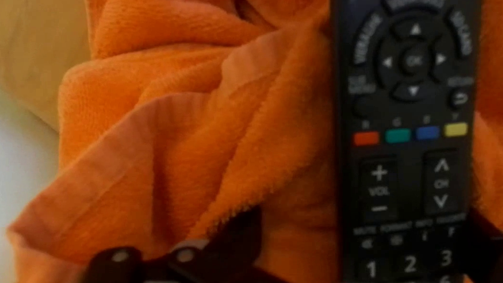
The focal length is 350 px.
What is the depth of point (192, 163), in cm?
13.4
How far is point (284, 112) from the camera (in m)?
0.127
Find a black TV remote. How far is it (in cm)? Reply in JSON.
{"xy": [406, 36], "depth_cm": 11.2}
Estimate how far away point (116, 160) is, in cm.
12.7
